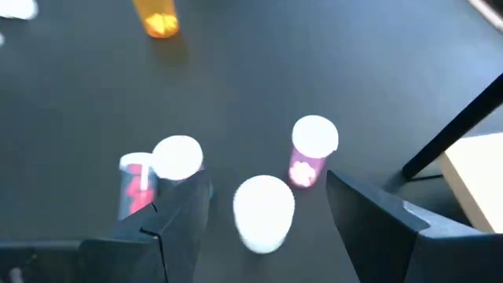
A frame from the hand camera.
**Question:** Raising the minimum range of a depth filter until one of the white cap @ (315, 134) or the orange bottle @ (165, 26) is dropped, which goes first?
**Answer:** the white cap

**Question:** Moving your eyes downward from the top of the picture, which do you hit first: the orange bottle @ (165, 26) or the white cap @ (315, 134)?
**Answer:** the orange bottle

**Question:** Should someone behind the camera, looking the same way, grab the orange bottle @ (165, 26) with their left or right hand to avoid reaching across their body?
**Answer:** left

**Question:** If this image were a map with north pointing up, which of the orange bottle @ (165, 26) or the white cap @ (315, 134) would lie further north?
**Answer:** the orange bottle

**Question:** To push the orange bottle @ (165, 26) toward the gripper, which side of it should your hand go on, right or left, as seen from the camera?
**Answer:** left

